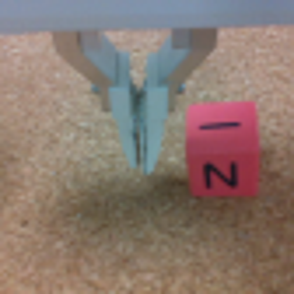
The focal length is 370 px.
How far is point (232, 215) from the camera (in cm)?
18.6
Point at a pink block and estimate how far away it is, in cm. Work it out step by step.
Location: (222, 148)
Edge pixels: (222, 103), (222, 194)
Size in the image = 194 - 103 = 91 px
True size ~ 4.7 cm
Distance from the camera = focal length * true size / size in the image = 370 * 4.7 / 91 = 19.1 cm
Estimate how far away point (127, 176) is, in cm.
21.4
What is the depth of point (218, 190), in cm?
19.0
